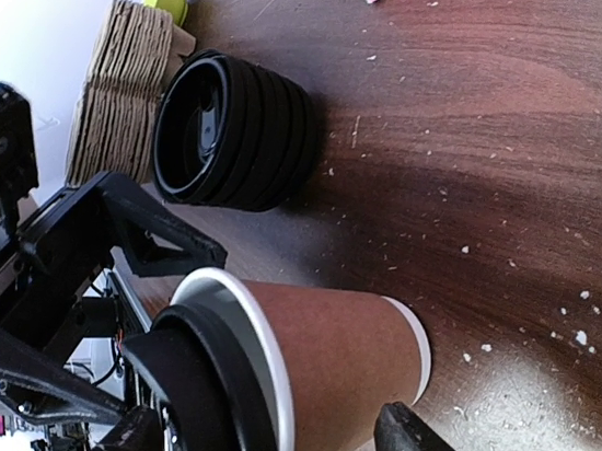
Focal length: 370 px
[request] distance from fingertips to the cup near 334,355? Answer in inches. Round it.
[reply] 1
